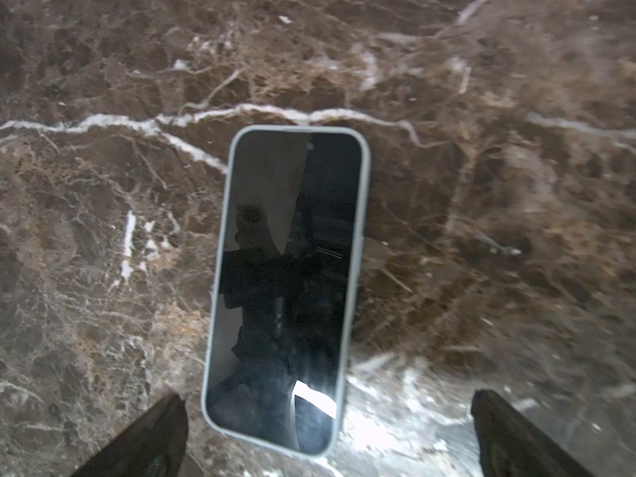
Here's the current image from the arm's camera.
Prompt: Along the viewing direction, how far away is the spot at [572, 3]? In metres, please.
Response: about 0.130 m

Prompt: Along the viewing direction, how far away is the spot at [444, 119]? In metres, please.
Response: about 0.142 m

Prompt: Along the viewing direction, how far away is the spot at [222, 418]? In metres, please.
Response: about 0.154 m

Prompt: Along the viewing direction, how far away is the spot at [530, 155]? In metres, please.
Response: about 0.131 m

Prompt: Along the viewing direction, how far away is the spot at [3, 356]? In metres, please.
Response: about 0.209 m

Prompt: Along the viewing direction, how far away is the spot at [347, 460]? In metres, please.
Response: about 0.145 m

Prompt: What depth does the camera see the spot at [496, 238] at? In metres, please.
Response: about 0.133 m

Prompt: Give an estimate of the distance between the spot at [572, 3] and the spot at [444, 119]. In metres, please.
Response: about 0.072 m

